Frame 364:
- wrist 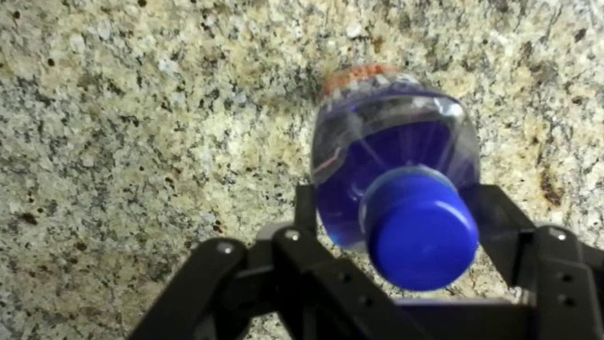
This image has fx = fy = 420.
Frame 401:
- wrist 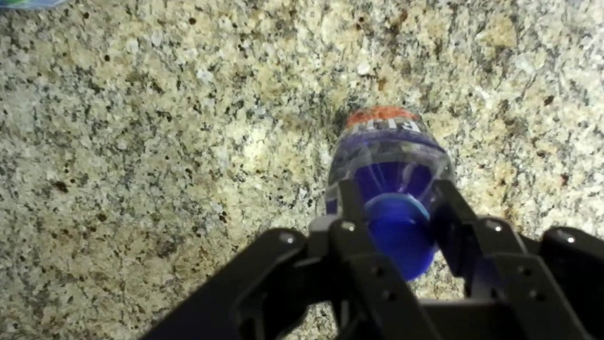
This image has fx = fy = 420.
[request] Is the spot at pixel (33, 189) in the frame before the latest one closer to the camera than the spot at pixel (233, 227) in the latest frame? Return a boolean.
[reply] true
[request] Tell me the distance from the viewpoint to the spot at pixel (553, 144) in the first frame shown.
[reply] about 278 mm
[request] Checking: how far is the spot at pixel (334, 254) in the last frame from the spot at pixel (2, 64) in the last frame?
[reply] about 353 mm
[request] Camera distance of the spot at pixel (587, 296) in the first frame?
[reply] about 86 mm
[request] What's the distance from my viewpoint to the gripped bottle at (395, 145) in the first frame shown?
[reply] about 147 mm
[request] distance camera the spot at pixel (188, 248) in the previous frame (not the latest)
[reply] about 324 mm
